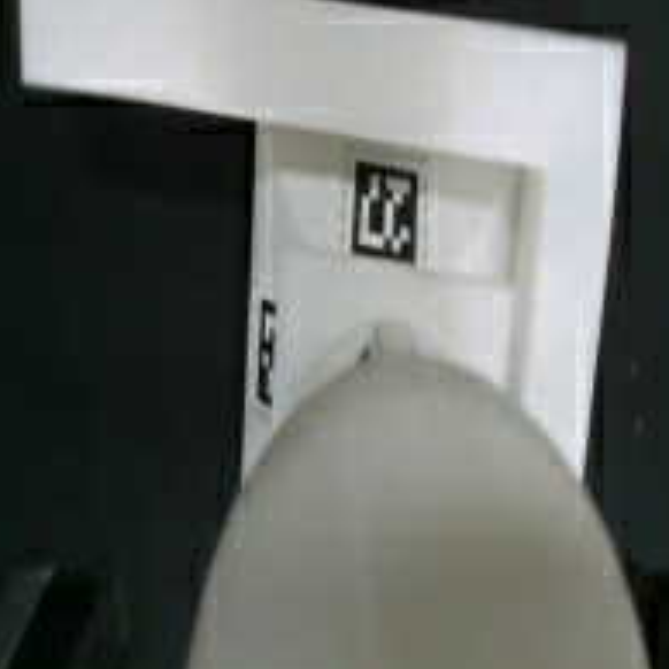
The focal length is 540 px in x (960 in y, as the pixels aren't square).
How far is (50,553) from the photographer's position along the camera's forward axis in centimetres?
20.9

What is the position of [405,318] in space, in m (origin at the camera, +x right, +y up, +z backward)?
(0.017, 0.002, -0.133)

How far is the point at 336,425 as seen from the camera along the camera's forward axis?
0.07 m

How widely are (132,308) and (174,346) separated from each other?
0.65 inches

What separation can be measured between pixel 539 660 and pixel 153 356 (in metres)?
0.16

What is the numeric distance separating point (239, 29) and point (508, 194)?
8.9 centimetres

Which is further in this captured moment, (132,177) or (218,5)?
(132,177)

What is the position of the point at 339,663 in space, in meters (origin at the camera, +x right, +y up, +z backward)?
(0.001, -0.025, -0.074)

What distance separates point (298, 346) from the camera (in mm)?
132

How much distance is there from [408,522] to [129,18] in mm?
123

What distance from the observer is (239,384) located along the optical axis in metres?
0.20

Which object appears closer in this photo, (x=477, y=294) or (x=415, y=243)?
(x=477, y=294)

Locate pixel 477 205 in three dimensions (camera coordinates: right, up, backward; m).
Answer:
(0.046, 0.024, -0.176)

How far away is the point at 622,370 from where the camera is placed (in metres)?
0.20

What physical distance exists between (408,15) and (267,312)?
2.75 inches

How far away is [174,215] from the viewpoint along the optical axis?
0.19 meters

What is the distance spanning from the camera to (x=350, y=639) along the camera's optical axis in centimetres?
7.4

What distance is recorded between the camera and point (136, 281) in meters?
0.20

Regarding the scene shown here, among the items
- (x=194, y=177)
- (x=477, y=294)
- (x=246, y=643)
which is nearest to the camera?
(x=246, y=643)

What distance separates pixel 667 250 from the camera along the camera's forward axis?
7.48 inches

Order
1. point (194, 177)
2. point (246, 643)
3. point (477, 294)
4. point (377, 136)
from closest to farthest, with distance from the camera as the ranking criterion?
point (246, 643) → point (477, 294) → point (377, 136) → point (194, 177)

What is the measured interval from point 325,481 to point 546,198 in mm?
112

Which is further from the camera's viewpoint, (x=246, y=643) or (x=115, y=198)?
(x=115, y=198)
